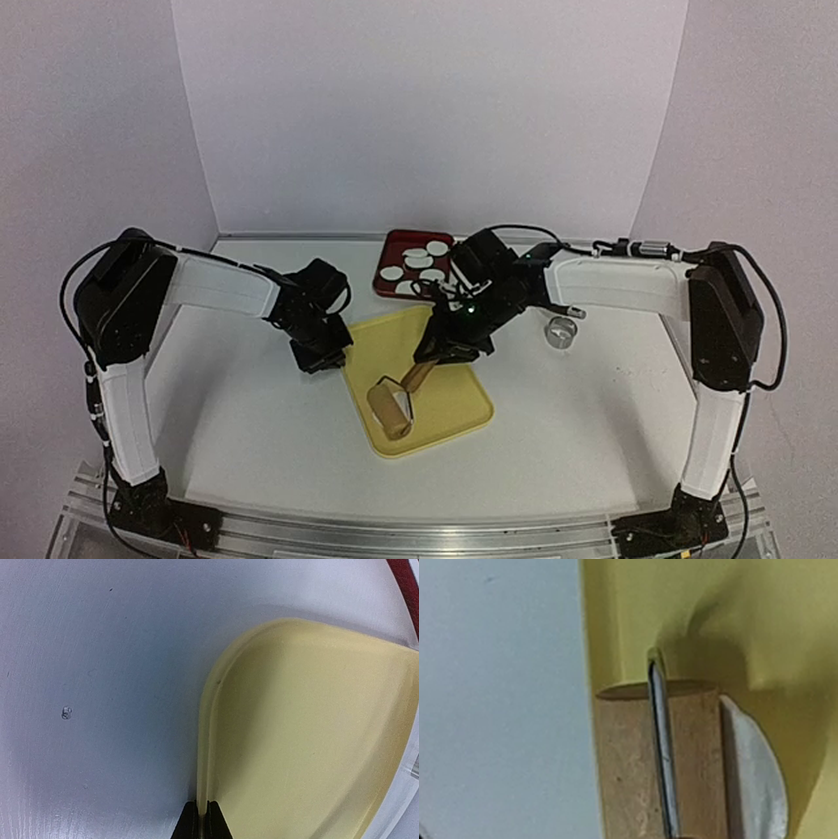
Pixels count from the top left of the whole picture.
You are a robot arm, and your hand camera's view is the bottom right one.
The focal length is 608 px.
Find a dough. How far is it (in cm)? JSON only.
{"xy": [761, 793], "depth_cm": 18.5}
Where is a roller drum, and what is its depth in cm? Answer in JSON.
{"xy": [697, 778], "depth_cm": 18.0}
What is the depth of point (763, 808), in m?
0.185
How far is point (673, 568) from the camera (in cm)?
20.6
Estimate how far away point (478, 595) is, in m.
0.285
